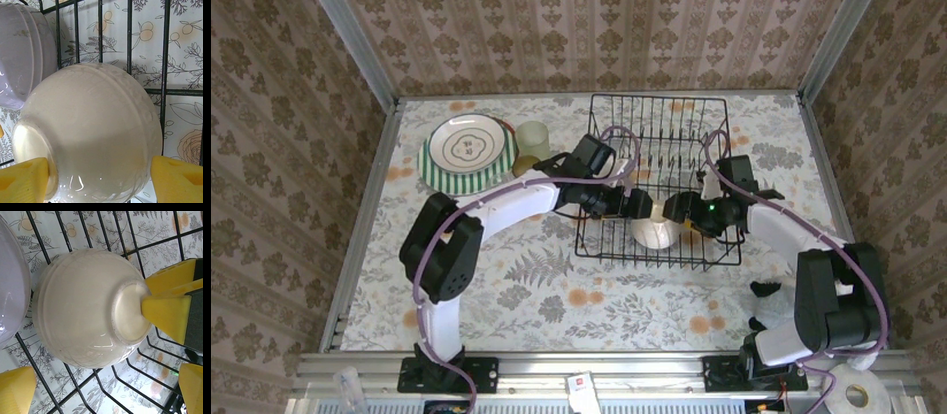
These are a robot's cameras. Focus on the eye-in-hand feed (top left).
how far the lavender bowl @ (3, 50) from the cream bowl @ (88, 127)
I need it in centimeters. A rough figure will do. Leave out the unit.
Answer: 11
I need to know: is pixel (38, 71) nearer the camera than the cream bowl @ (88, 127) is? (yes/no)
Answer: no
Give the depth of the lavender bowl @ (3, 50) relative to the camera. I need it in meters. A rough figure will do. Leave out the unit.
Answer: 0.14
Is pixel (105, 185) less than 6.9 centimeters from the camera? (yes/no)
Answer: no
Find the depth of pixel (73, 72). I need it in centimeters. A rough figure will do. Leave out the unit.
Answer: 10
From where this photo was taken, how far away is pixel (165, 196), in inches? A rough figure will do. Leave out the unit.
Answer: 3
